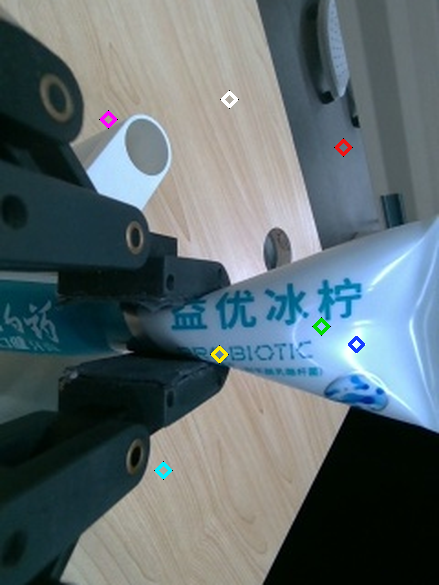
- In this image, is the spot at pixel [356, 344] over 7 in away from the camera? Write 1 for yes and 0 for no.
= 0
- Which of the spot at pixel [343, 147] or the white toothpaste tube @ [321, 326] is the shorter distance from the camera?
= white toothpaste tube @ [321, 326]
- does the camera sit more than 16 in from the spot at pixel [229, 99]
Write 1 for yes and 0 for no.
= 0
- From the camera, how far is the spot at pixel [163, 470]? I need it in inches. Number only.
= 10.7
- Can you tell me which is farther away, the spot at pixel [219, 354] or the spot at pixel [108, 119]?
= spot at pixel [108, 119]
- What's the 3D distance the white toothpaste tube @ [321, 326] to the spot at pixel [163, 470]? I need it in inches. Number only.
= 9.3
